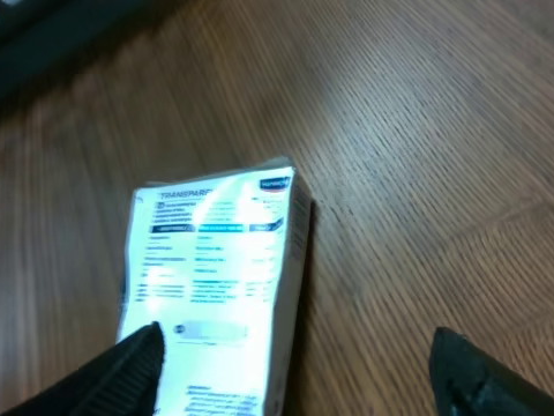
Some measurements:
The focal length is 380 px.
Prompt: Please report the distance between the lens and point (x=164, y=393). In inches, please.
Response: About 5.2 in.

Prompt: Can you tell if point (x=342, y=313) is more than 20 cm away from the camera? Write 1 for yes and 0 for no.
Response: 0

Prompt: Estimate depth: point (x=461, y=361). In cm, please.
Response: About 7.5 cm.

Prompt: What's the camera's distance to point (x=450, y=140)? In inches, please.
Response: About 6.2 in.

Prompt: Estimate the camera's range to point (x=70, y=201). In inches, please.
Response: About 8.7 in.

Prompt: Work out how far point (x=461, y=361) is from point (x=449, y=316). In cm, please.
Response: About 6.5 cm.

